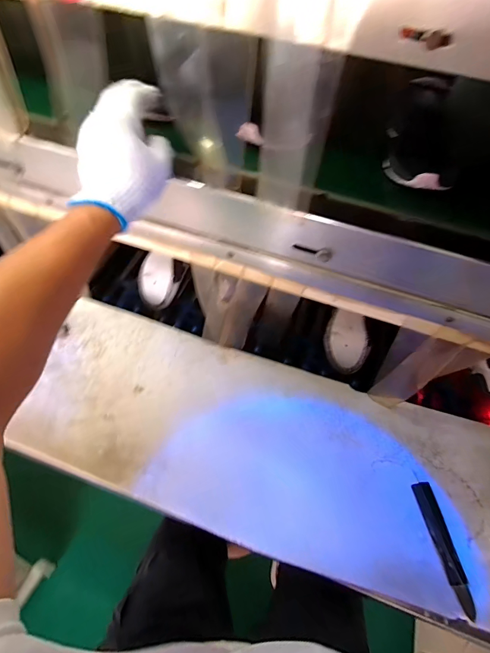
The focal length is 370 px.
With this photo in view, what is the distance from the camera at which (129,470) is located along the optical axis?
1.858 feet

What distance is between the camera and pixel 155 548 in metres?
0.667

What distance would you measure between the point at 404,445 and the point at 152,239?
1.723 feet

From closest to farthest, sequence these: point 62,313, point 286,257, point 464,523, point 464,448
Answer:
point 62,313
point 286,257
point 464,523
point 464,448

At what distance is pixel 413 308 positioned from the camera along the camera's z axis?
49.9 cm

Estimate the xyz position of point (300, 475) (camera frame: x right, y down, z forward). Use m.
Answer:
(0.086, 0.235, 0.582)

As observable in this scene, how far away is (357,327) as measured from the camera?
28.90 inches

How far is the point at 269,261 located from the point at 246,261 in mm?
33

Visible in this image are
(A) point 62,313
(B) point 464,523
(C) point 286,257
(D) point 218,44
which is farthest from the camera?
(B) point 464,523

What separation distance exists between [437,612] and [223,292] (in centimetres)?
54.2

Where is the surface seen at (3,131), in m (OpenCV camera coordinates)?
(-0.327, -0.264, 0.487)

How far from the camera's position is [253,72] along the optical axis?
0.328 meters

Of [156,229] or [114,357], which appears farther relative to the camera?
[114,357]

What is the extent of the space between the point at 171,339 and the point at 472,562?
587 mm

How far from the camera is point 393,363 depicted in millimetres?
594

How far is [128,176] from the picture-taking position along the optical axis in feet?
1.229

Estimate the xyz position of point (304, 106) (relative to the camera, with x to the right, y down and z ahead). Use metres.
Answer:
(0.055, -0.204, 0.341)

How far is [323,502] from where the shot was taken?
1.861ft

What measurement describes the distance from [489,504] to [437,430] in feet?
0.403

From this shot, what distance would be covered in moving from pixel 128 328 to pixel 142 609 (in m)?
0.478

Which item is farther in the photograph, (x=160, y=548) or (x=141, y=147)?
(x=160, y=548)

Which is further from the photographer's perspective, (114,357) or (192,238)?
(114,357)

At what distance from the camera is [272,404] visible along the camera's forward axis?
25.06 inches
